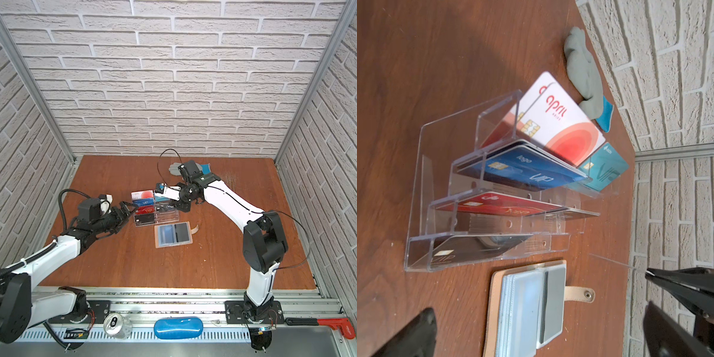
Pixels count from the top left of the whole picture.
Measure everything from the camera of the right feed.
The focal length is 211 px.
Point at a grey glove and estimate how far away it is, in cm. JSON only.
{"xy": [581, 65], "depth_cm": 35.7}
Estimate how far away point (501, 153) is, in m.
0.114
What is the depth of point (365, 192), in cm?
13.4
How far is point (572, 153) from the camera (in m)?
0.170
